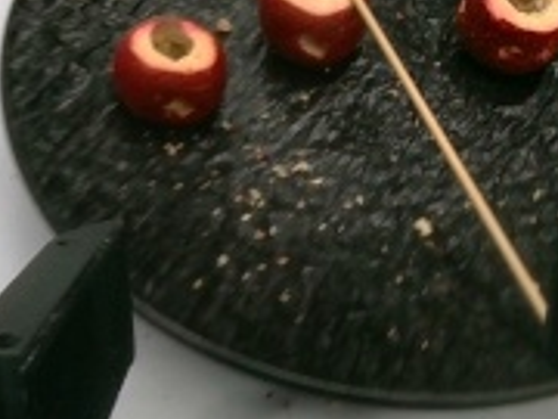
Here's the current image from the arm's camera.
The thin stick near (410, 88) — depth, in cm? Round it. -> 17 cm
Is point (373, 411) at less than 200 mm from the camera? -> yes
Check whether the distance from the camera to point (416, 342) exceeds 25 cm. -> no
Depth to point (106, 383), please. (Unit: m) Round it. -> 0.09 m
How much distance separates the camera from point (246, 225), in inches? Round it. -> 6 in
